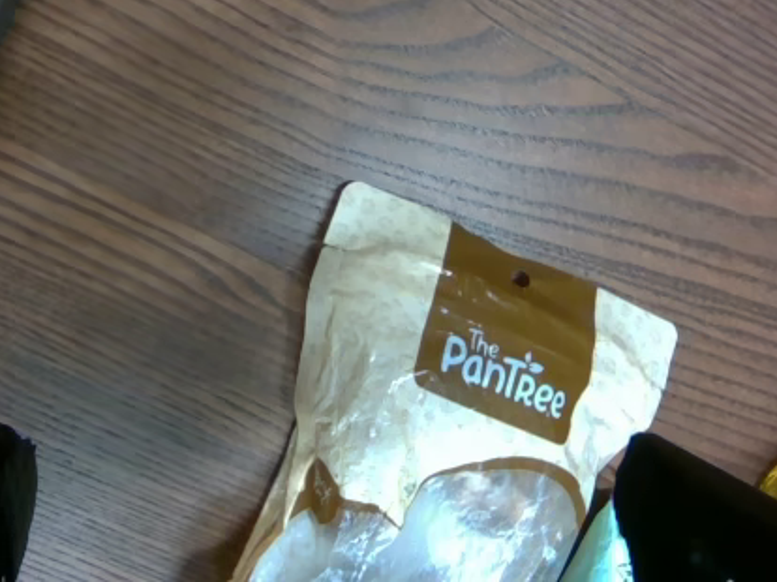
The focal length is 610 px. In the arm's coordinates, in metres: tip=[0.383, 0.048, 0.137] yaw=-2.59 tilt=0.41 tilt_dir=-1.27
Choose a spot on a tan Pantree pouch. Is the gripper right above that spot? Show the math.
Tan Pantree pouch: pixel (485, 367)
Where the gripper would land: (274, 310)
Gap right in the picture ~ 0.073 m
Gap up in the picture ~ -0.015 m
Picture right, in the arm's axes = (cos(yaw), sin(yaw)) = (cos(-2.59), sin(-2.59)) = (-0.852, -0.524)
Picture up, in the arm's axes = (-sin(yaw), cos(yaw)) = (0.524, -0.852)
Move = gap right * picture right + gap up * picture up = 0.073 * (-0.852, -0.524) + (-0.015) * (0.524, -0.852) = (-0.070, -0.025) m
Target = tip + move = (0.383, 0.048) + (-0.070, -0.025) = (0.313, 0.023) m
Length of the move = sqrt((-0.070)**2 + (-0.025)**2) = 0.074 m
Lined up (within 0.02 m)? 0.074 >= 0.02, so no
